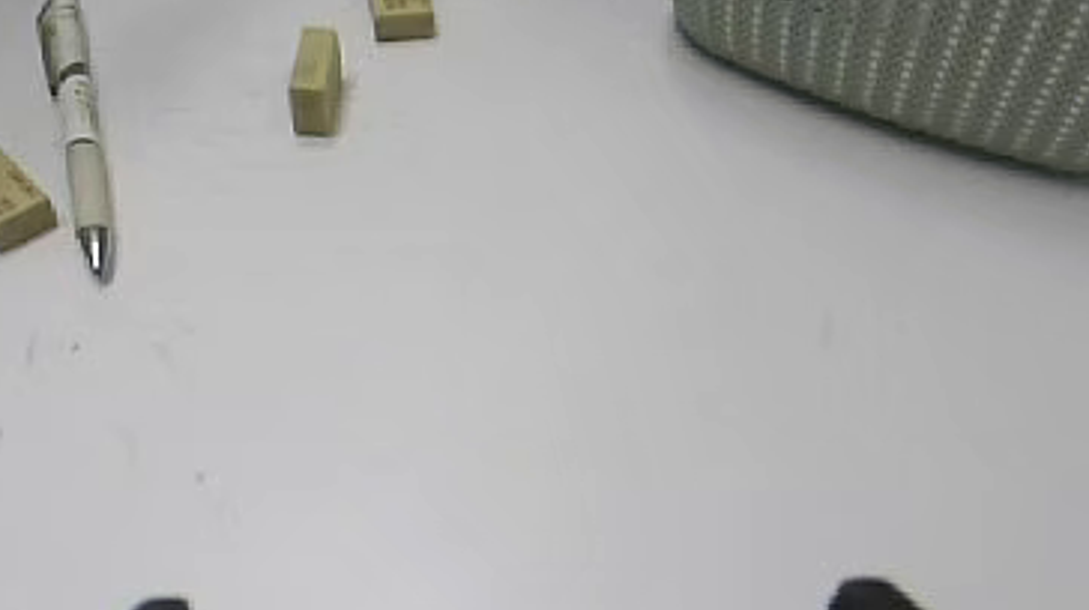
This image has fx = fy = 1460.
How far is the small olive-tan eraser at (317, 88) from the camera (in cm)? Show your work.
True span ≈ 3.6 cm
Endpoints: (317, 28), (317, 136)
Span in pixels = 136 - 28 = 108 px
Distance = focal length × true span / span in pixels = 1460 × 3.6 / 108 = 48.7 cm
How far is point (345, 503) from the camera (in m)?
0.40
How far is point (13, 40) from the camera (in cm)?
51.5
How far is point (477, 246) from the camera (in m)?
0.46
